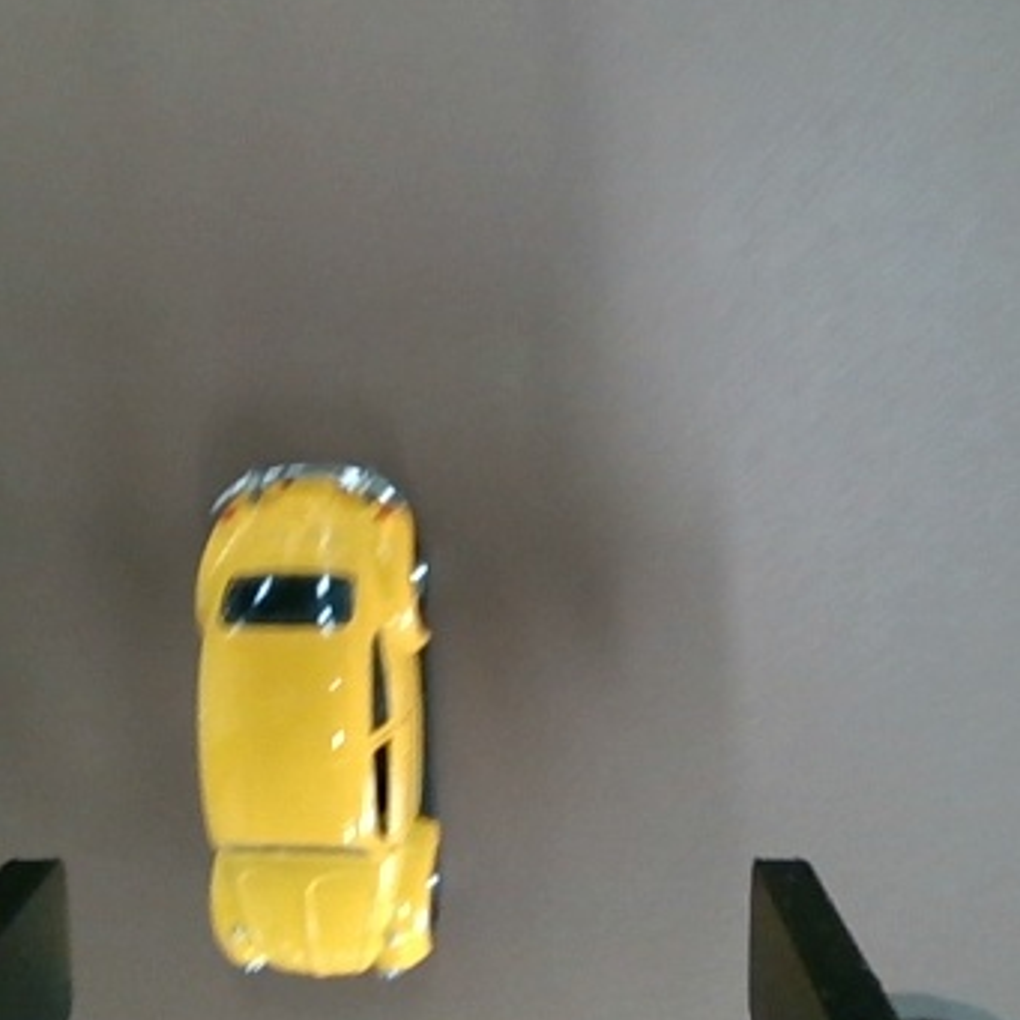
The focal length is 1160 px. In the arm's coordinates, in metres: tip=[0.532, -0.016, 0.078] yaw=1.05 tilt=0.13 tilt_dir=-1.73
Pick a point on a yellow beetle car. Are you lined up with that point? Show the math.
Yellow beetle car: pixel (318, 821)
Going straight down, the gripper lands at: (484, 680)
Error right in the image ~ -0.027 m
Error up in the image ~ -0.015 m
Image right, in the arm's axes = (cos(yaw), sin(yaw)) = (cos(1.05), sin(1.05)) = (0.498, 0.867)
Image up, in the arm's axes = (-sin(yaw), cos(yaw)) = (-0.867, 0.498)
Move = error right * image right + error up * image up = -0.027 * (0.498, 0.867) + (-0.015) * (-0.867, 0.498) = (0.000, -0.031) m
Goal = tip + move = (0.532, -0.016) + (0.000, -0.031) = (0.532, -0.047) m
Distance to move = sqrt(0.000**2 + (-0.031)**2) = 0.031 m
Lined up (within 0.02 m)? 0.031 >= 0.02, so no
